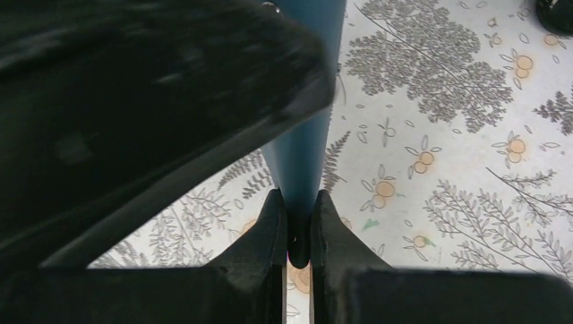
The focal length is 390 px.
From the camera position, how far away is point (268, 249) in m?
0.090

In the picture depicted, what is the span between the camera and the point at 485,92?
0.267m

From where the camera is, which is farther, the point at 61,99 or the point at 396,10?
the point at 396,10

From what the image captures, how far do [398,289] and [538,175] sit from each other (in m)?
0.274

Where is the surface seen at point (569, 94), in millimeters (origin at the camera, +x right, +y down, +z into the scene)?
(194, -46, 254)

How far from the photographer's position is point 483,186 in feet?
0.858

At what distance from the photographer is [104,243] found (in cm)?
5.4

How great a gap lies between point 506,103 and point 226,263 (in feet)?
0.835

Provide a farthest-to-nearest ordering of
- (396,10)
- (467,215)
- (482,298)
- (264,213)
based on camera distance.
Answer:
(396,10)
(467,215)
(264,213)
(482,298)

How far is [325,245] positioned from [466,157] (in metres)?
0.212

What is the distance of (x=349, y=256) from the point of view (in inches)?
3.27

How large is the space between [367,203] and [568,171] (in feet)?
0.446

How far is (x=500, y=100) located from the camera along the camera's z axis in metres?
0.264

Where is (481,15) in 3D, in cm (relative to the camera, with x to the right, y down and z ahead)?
(14.2, -10.7, 27.2)

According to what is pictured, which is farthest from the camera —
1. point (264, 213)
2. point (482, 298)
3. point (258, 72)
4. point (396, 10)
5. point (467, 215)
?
point (396, 10)

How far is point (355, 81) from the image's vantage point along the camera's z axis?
0.288m

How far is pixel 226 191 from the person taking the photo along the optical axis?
30.2cm

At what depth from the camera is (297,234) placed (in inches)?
3.93

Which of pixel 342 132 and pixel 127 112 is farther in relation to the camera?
pixel 342 132

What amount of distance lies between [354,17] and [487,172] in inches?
5.92

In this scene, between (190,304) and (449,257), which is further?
(449,257)

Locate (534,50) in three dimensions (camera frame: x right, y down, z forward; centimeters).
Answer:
(17.4, -7.9, 26.2)
